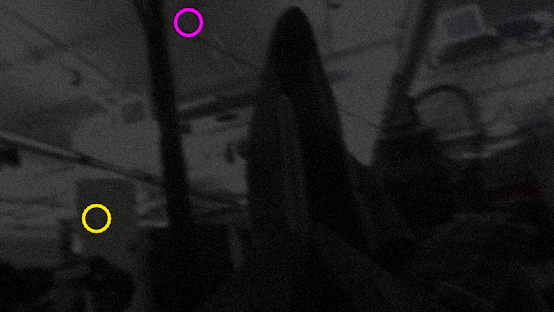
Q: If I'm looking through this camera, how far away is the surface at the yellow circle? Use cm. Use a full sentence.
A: Judging by eye, the surface at the yellow circle is 390 centimeters from the camera.
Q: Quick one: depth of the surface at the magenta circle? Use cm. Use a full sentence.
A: The surface at the magenta circle has a depth from the camera of 308 centimeters.
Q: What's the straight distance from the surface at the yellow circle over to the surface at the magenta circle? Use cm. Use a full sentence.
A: In the real scene, the surface at the yellow circle and the surface at the magenta circle are separated by 217 centimeters, point to point.
